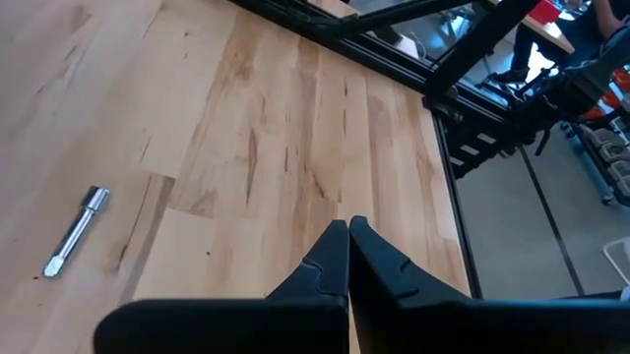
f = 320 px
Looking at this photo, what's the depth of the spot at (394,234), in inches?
Maybe 15.2 inches.
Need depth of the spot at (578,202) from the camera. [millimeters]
That's 2388 millimeters.
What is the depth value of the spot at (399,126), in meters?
About 0.508 meters from the camera.
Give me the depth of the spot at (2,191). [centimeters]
I'd estimate 23.1 centimeters.
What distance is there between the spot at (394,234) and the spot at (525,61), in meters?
It's about 2.586 meters.
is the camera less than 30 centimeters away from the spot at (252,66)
no
